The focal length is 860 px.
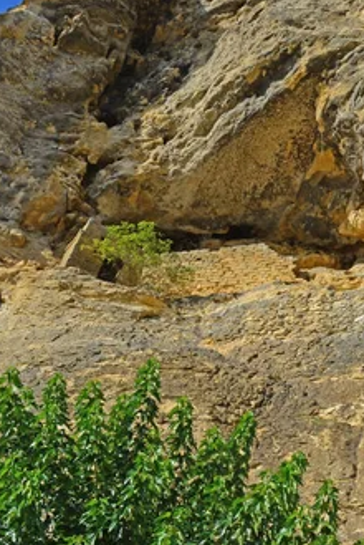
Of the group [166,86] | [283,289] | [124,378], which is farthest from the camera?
[166,86]

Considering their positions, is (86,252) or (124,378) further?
(86,252)

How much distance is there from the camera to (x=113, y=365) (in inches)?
425

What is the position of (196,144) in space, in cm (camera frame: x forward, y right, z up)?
(1688, 28, 249)

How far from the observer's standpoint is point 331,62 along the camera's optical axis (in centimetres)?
1566

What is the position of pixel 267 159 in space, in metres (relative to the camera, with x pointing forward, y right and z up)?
(16.28, 1.61, 2.13)

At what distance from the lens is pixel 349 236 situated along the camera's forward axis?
1529cm

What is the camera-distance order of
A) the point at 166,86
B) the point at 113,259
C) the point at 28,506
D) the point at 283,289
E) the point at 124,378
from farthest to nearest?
the point at 166,86, the point at 113,259, the point at 283,289, the point at 124,378, the point at 28,506

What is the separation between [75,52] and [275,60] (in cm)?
576

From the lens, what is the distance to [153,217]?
56.3ft

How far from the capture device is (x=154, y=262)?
579 inches

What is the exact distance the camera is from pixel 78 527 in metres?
5.55

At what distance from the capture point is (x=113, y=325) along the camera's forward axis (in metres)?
12.1

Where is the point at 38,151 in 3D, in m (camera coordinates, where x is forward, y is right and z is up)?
(17.58, -2.86, 2.42)

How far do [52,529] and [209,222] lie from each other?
11.9m

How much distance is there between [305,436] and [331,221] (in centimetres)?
722

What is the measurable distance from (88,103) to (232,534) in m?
15.2

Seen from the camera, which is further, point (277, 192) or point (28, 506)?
point (277, 192)

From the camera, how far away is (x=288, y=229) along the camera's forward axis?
53.6ft

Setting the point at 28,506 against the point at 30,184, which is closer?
the point at 28,506

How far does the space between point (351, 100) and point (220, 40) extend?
510 cm

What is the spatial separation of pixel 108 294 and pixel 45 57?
8243mm

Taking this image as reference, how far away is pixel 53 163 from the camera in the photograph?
1735 centimetres
